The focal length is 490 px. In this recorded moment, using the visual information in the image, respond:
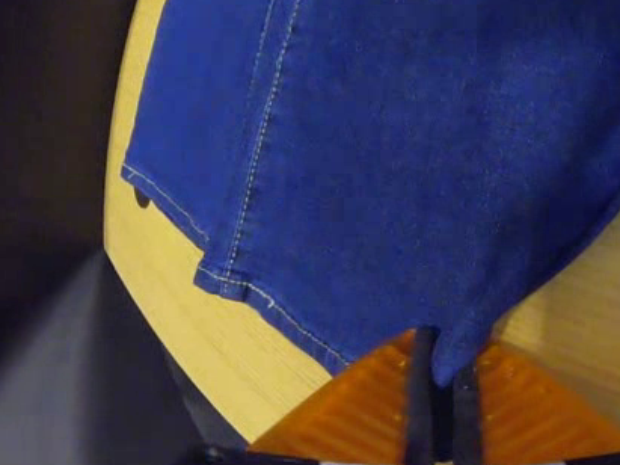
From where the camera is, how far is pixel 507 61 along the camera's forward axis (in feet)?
0.358

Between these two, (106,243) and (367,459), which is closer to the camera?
(367,459)

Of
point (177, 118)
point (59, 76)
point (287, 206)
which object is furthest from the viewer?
point (59, 76)

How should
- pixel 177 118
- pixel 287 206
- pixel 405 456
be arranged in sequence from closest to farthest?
1. pixel 405 456
2. pixel 287 206
3. pixel 177 118

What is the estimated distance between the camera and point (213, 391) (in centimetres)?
30.9

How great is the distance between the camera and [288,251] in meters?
0.195

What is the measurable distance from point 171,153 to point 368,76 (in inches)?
6.96

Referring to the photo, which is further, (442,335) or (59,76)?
(59,76)

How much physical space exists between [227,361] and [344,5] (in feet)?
0.756

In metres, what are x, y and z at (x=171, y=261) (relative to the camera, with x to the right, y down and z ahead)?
(-0.098, 0.027, 0.334)

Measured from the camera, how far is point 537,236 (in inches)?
4.43

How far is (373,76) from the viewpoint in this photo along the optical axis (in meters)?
0.149

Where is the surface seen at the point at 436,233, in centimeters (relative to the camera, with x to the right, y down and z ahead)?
(3.7, 0.1, 13.8)

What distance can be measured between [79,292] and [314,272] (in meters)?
0.404

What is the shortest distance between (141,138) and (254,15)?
16.6cm

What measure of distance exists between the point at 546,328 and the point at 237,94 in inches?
6.88

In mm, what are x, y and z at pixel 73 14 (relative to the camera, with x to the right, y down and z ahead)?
(-245, -209, 383)

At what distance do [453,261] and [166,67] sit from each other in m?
0.248

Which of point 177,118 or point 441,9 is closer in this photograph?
point 441,9

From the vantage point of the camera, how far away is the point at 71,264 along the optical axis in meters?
0.477

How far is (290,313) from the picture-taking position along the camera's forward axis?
20.0 centimetres

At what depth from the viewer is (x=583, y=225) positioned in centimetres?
10.3

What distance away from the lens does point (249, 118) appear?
20.9cm
